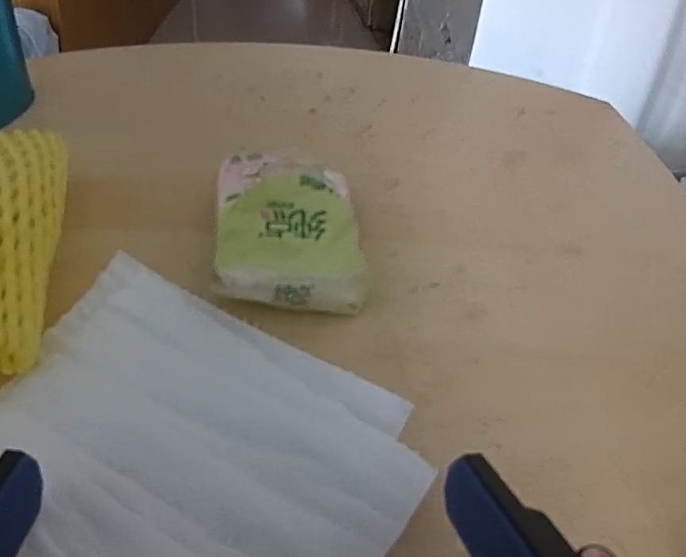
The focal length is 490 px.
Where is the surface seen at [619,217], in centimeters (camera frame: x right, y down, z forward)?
(16.5, -3.8, 25.2)

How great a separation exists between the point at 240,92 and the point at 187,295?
16.6 cm

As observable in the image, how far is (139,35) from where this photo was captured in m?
2.06

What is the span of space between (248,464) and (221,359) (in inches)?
1.42

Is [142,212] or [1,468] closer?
[1,468]

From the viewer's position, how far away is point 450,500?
4.06 inches

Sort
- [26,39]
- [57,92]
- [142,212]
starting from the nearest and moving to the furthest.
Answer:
[142,212], [57,92], [26,39]

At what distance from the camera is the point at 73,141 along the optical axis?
0.23 metres

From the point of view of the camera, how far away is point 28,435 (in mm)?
113

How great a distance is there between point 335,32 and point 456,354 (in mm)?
2800

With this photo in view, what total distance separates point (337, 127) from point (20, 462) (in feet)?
0.74

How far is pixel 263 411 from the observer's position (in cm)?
13.8

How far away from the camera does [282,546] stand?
4.41 inches

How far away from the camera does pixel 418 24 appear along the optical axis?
1799 mm

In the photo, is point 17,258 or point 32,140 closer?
point 17,258

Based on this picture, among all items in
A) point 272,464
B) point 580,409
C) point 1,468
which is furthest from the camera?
point 580,409

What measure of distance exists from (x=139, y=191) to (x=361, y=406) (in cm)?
13.6

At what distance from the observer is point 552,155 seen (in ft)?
0.93

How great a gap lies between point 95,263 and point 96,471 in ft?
0.29

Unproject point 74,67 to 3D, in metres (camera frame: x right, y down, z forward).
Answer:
(-0.188, -0.162, 0.295)

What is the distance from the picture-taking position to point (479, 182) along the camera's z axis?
0.24 metres

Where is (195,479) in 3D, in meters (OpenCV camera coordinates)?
(-0.039, 0.055, 0.120)

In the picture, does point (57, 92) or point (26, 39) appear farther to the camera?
point (26, 39)
